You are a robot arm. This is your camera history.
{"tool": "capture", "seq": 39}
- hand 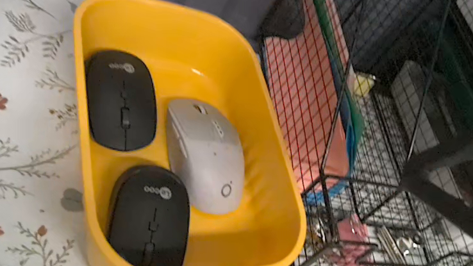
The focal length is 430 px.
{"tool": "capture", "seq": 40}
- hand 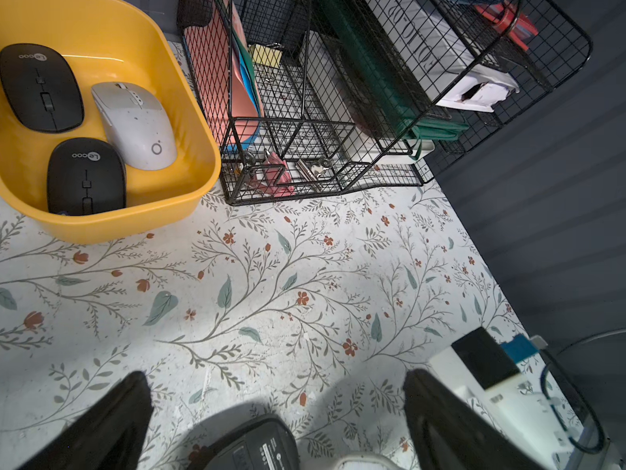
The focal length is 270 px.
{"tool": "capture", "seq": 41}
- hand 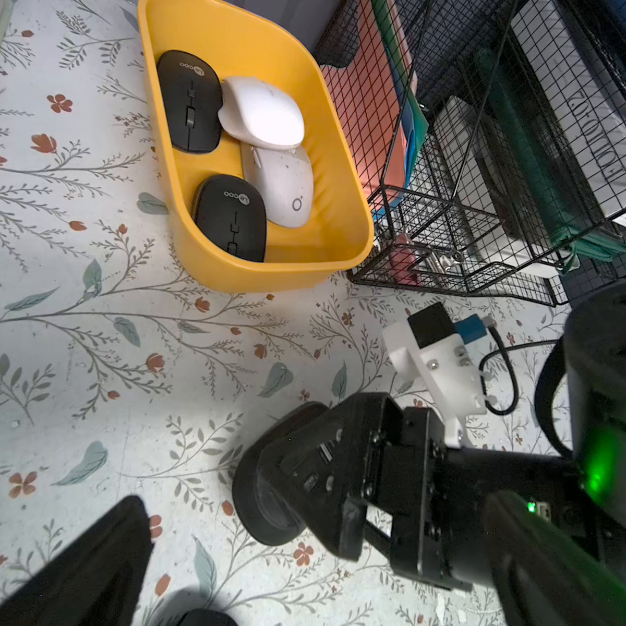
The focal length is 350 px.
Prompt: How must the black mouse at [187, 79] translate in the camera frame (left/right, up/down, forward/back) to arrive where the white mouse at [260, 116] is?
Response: Right: 2.5 inches, down: 1.4 inches and back: 0.6 inches

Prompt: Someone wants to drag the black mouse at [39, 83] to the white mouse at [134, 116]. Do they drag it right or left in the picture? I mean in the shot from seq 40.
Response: Right

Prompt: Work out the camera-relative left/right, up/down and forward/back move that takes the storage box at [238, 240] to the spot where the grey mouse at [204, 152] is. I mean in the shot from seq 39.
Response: Left: 1.0 inches, up: 2.8 inches and back: 0.6 inches

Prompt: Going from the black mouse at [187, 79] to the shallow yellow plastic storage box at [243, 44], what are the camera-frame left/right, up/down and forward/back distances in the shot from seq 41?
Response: Right: 1.5 inches, up: 2.2 inches and forward: 1.5 inches

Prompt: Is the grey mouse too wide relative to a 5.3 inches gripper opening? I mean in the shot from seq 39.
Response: No

